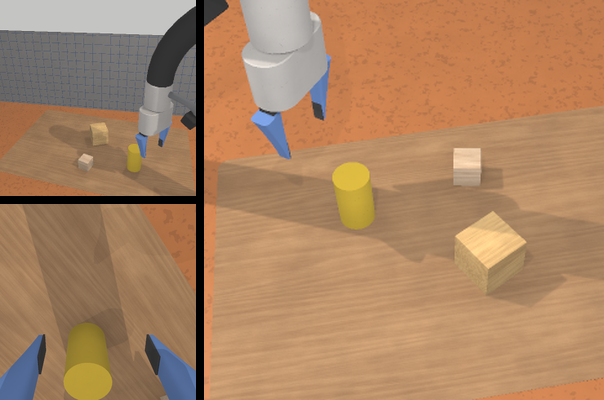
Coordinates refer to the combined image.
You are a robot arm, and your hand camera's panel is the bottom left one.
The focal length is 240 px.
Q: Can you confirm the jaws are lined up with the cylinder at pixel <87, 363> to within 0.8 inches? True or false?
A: false
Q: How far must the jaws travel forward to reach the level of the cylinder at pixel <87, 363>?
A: Roughly 3.0 centimeters ahead of the tips.
